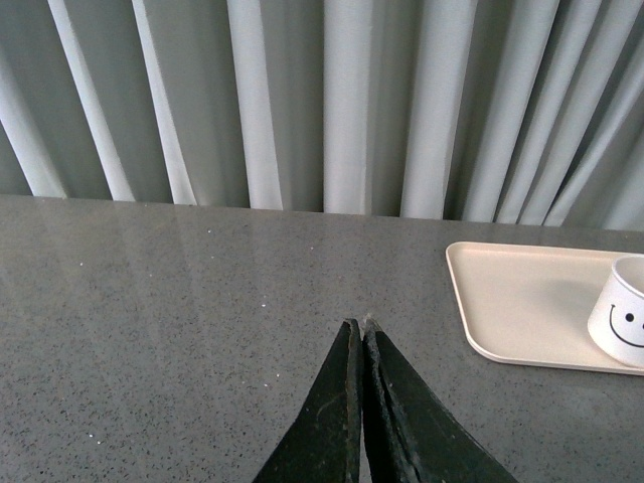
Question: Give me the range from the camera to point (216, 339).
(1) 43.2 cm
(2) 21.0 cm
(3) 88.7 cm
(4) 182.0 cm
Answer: 1

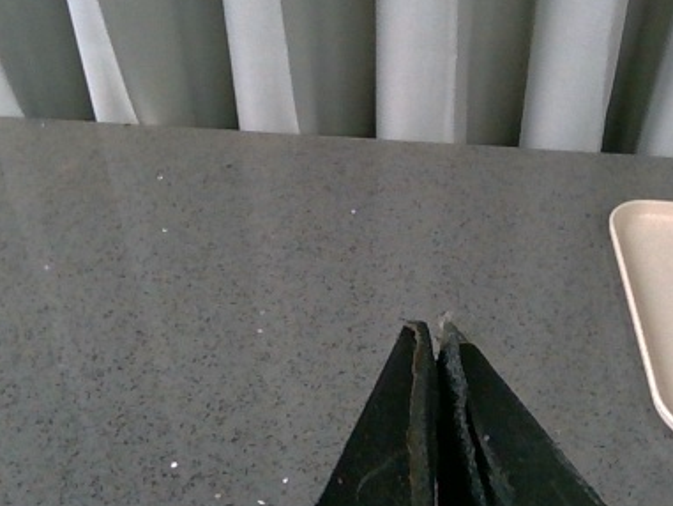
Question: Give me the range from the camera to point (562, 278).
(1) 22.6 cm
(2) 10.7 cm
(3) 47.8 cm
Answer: 3

